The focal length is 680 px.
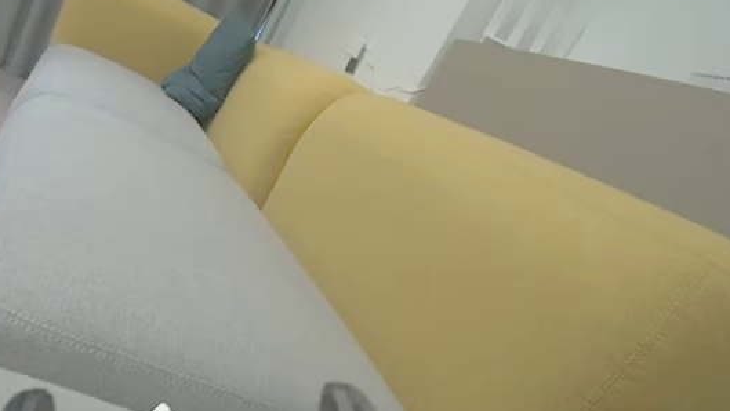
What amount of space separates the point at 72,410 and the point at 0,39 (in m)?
3.44

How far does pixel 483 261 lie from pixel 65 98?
0.97 metres

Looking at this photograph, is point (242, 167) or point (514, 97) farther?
point (242, 167)

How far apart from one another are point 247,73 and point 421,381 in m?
1.64

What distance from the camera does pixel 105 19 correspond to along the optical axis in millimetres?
2634

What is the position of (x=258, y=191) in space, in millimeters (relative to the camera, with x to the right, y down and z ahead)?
(-269, -41, 1772)

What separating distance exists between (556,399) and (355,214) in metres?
0.61

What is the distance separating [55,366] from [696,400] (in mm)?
620

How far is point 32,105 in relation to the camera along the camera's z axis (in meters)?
1.30

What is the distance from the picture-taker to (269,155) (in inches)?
70.56

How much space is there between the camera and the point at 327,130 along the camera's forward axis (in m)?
1.59

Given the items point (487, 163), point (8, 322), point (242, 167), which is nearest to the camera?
point (8, 322)

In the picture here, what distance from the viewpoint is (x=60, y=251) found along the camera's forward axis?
2.098 feet

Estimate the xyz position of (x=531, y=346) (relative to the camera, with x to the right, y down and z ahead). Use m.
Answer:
(0.180, 0.157, 0.793)

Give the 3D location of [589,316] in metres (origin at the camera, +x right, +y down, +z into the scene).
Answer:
(0.225, 0.117, 0.759)

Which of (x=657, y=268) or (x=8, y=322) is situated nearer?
(x=8, y=322)

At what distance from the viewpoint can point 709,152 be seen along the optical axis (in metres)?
1.18

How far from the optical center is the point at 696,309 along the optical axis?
72.7 centimetres

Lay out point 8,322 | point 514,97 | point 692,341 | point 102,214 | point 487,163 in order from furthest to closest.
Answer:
point 514,97 > point 487,163 > point 102,214 > point 692,341 > point 8,322

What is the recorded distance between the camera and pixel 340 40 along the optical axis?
2.69 m

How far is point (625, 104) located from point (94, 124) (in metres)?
0.95

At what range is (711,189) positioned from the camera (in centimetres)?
114.6

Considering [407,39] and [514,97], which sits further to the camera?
[407,39]
